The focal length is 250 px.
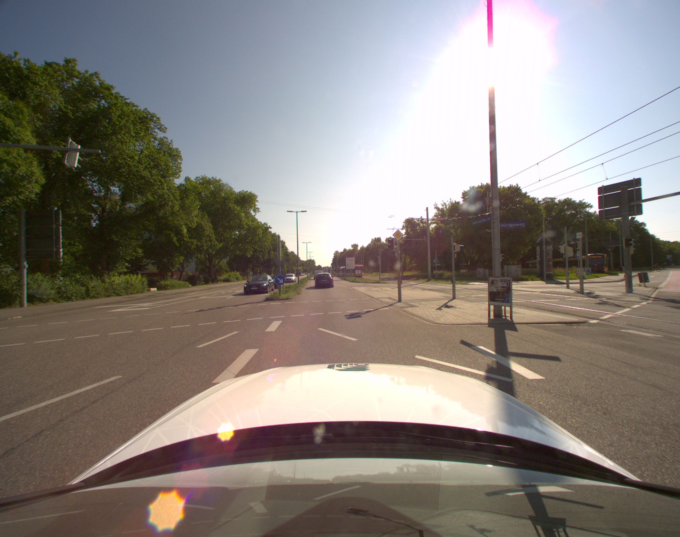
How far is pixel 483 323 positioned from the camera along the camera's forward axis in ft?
23.4

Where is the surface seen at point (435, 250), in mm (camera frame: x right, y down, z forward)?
(19785, -3663, 55550)

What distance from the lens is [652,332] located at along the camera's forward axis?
618 cm

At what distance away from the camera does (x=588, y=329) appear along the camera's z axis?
649cm

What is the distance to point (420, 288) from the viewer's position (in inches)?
864

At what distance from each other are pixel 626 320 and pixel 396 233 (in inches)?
327

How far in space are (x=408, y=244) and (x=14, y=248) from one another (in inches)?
2280

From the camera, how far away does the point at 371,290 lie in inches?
797

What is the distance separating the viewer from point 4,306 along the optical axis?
1392 cm

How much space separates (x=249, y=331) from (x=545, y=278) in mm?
33427

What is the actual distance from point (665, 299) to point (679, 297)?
43.1 inches

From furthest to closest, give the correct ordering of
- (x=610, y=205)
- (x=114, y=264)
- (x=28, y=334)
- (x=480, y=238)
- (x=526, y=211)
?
(x=480, y=238) > (x=526, y=211) > (x=114, y=264) > (x=610, y=205) > (x=28, y=334)

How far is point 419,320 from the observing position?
297 inches

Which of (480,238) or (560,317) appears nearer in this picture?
(560,317)

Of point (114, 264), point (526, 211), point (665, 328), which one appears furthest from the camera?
point (526, 211)

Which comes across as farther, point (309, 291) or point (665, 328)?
point (309, 291)

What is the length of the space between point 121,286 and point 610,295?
34.5 meters

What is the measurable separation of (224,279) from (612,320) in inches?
2079

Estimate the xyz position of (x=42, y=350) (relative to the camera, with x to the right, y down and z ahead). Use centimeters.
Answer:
(-650, 178, 547)

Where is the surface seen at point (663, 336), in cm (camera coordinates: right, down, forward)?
(729, 157, 582)

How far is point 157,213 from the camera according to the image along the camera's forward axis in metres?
24.5

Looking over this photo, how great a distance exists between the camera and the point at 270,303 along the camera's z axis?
39.8ft

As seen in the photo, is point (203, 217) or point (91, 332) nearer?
point (91, 332)
